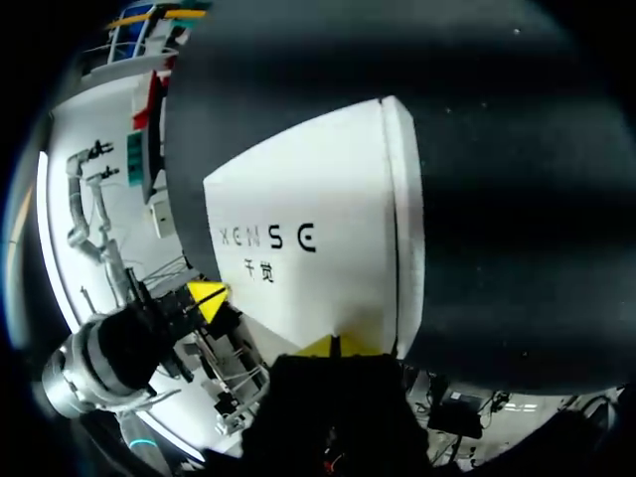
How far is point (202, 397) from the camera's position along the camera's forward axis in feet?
8.036

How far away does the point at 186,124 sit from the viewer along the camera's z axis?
0.905 ft

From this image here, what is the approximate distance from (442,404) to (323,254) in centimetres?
106.1

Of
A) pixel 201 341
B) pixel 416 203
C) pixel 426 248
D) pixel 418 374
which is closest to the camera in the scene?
pixel 416 203

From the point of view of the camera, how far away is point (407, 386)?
2.839 feet

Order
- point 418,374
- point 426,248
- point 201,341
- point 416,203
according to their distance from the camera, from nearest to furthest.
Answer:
point 416,203 < point 426,248 < point 418,374 < point 201,341

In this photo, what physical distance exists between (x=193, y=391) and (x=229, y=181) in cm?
393.8

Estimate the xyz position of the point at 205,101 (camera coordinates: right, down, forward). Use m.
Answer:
(-0.200, -0.241, 0.213)

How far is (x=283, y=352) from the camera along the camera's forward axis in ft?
7.219

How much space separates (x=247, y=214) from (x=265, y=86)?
13.4 cm

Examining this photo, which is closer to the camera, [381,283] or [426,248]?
[381,283]

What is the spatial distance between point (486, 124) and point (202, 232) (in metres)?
0.433

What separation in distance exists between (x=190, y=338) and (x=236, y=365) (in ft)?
3.402

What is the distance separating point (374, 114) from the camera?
0.076 metres

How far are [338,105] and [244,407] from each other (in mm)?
3703

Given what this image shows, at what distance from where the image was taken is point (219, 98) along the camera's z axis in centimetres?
19.1

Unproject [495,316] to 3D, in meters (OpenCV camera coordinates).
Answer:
(0.109, 0.041, 0.104)

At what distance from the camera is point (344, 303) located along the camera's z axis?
0.333ft

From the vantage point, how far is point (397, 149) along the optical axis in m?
0.079

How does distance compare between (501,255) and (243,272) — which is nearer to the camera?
(501,255)

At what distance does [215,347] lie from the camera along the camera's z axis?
287.5cm

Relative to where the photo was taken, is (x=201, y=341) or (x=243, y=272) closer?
(x=243, y=272)

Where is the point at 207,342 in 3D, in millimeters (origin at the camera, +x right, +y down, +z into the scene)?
(-1004, 698, 1341)
